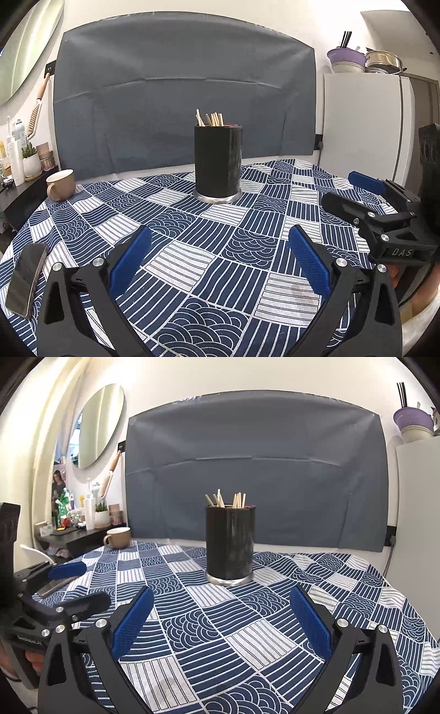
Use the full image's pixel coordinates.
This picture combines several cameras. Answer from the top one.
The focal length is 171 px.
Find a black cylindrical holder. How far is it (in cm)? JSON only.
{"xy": [218, 162], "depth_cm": 33.0}
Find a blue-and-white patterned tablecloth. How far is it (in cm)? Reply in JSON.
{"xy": [209, 247], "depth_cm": 23.5}
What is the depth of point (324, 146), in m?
0.789
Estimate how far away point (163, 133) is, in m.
0.529
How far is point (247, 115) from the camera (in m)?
0.610
